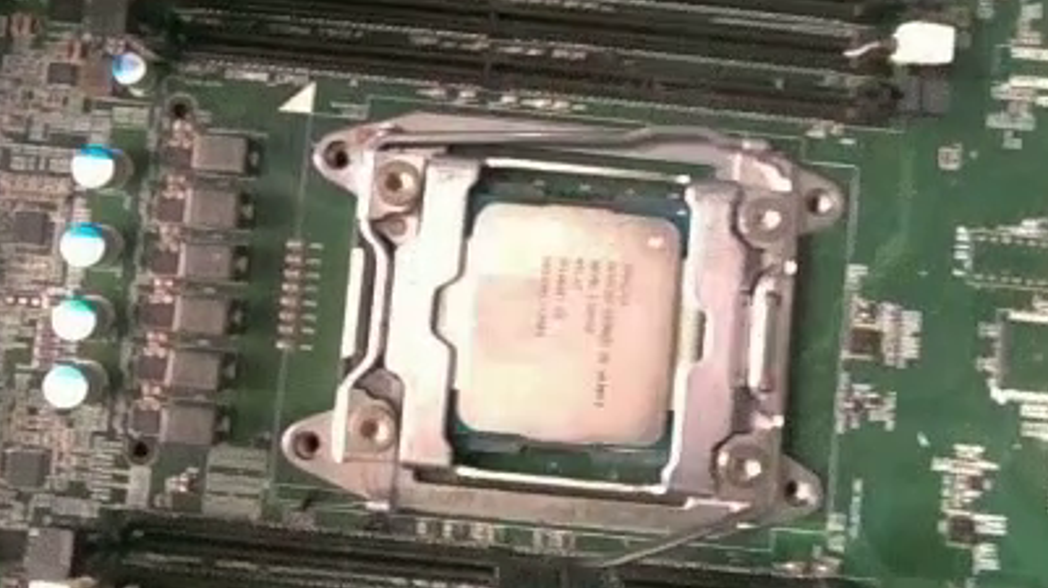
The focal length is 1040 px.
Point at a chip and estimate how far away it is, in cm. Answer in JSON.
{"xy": [560, 312], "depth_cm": 19.5}
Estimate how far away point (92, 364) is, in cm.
20.1
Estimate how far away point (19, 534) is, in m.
0.20
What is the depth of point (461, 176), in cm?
19.8
